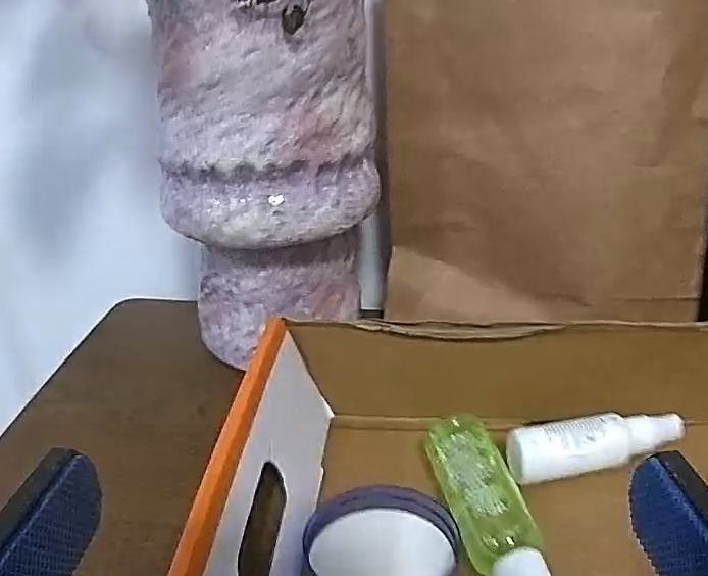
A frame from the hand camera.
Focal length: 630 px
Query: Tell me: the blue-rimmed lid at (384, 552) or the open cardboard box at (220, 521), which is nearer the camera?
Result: the open cardboard box
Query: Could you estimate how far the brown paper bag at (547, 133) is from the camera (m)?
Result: 0.336 metres
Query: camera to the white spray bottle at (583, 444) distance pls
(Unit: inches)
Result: 11.0 inches
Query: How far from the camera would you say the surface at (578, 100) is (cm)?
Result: 32.5 centimetres
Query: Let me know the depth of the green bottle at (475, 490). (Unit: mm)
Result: 252 millimetres
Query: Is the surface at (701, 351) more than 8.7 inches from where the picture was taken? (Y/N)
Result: Y
